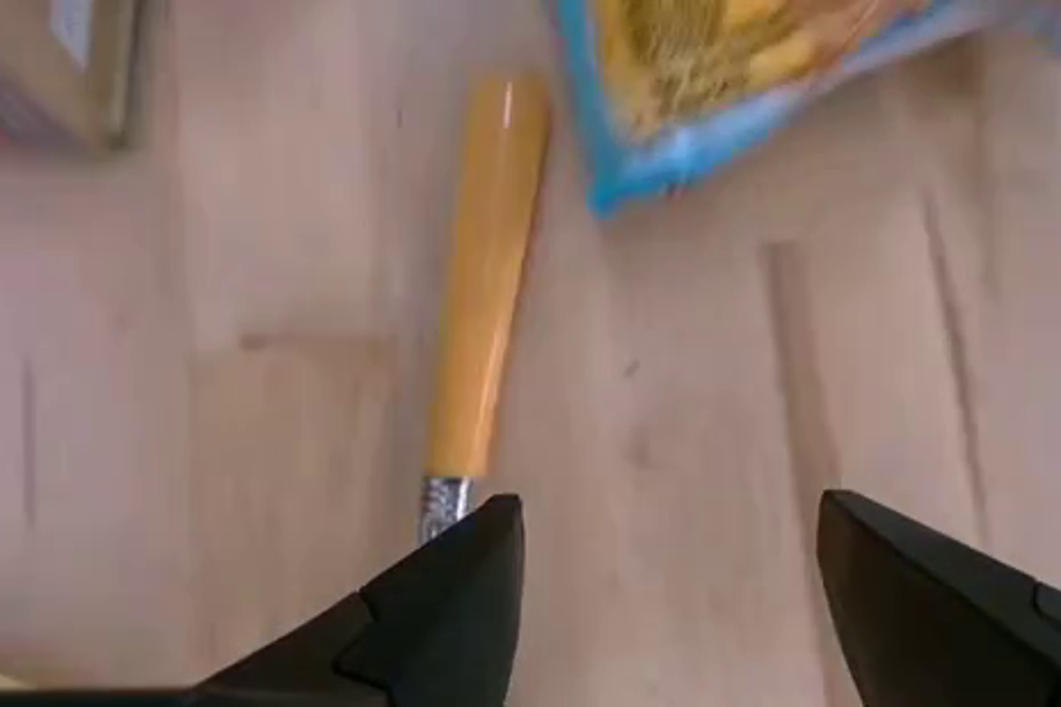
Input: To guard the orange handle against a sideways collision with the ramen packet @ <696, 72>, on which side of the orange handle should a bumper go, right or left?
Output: right
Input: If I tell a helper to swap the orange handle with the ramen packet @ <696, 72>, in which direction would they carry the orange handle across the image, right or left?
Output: right
